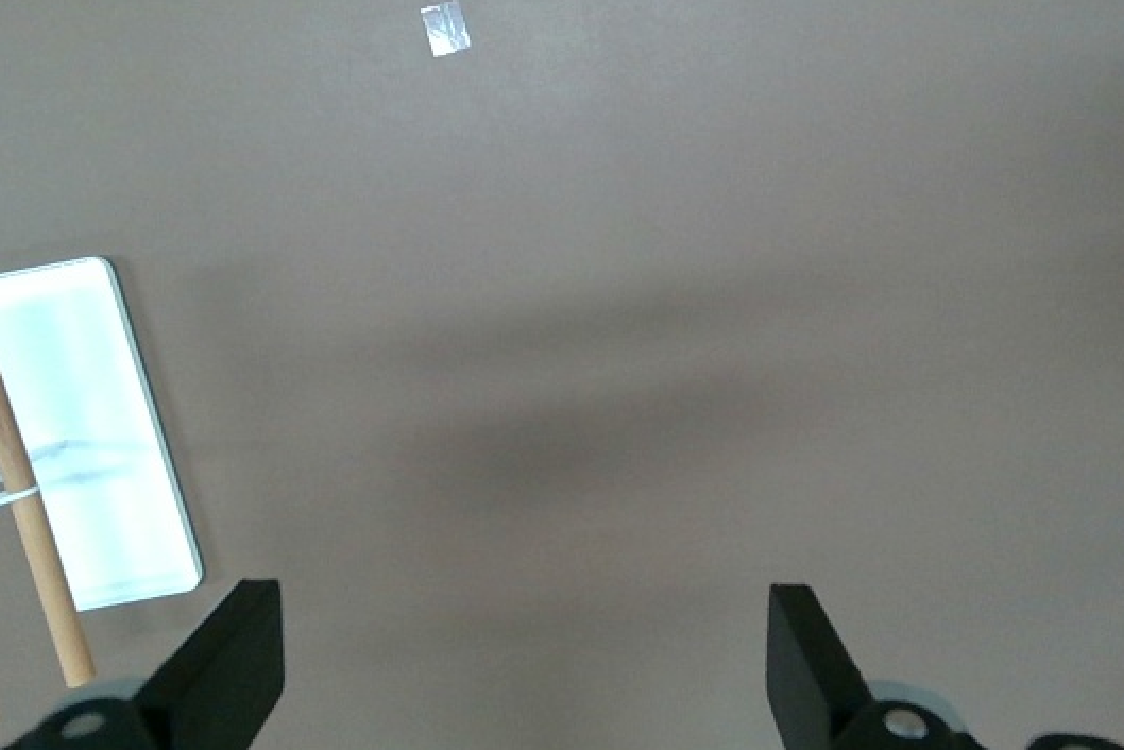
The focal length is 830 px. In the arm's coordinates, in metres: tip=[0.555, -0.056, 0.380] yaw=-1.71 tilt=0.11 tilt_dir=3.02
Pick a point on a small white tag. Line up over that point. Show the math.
Small white tag: pixel (443, 20)
Where the gripper would land: (563, 265)
Error right in the picture ≈ -0.072 m
Error up in the picture ≈ 0.156 m
Picture right, in the arm's axes = (cos(yaw), sin(yaw)) = (cos(-1.71), sin(-1.71)) = (-0.139, -0.990)
Picture up, in the arm's axes = (-sin(yaw), cos(yaw)) = (0.990, -0.139)
Move = error right × picture right + error up × picture up = -0.072 × (-0.139, -0.990) + 0.156 × (0.990, -0.139) = (0.164, 0.050) m
Goal = tip + move = (0.555, -0.056) + (0.164, 0.050) = (0.719, -0.006) m
Length of the move = √(0.164² + 0.050²) = 0.171 m
Lined up already (within 0.02 m)? 0.171 ≥ 0.02, so no
